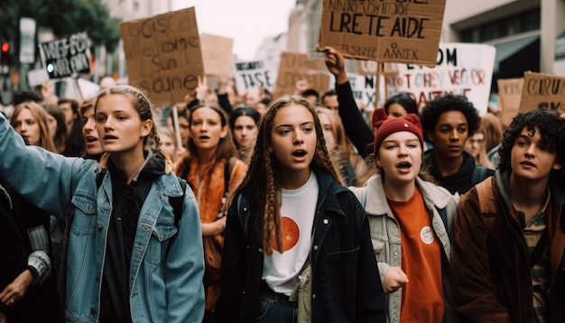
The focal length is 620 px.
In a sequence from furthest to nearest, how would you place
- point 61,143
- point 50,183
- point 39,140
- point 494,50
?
point 494,50 → point 61,143 → point 39,140 → point 50,183

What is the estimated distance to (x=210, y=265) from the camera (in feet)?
13.6

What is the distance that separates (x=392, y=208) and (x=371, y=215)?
0.46ft

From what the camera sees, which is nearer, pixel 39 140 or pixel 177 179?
pixel 177 179

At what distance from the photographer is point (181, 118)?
781 centimetres

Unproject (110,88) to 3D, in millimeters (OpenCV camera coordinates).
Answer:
(-807, -341, 2926)

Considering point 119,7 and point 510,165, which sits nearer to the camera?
point 510,165

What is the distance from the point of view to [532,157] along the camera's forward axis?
121 inches

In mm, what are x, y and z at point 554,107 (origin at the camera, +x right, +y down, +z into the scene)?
(2385, -471, 5465)

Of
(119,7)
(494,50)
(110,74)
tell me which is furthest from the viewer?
(119,7)

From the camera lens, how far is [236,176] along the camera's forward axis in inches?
168

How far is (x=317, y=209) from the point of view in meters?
2.84

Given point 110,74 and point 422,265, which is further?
point 110,74

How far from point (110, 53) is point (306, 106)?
43.6 meters

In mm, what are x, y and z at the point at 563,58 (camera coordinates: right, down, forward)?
(6843, -2515, 15180)

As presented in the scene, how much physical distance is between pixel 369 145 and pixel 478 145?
6.90 feet

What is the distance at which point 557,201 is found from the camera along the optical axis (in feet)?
10.0

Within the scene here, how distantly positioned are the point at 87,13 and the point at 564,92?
107 ft

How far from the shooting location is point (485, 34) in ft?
70.9

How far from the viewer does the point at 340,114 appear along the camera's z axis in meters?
4.46

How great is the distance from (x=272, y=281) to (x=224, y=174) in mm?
1618

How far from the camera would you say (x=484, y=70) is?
6.93 meters

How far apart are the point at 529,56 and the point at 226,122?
48.3 feet
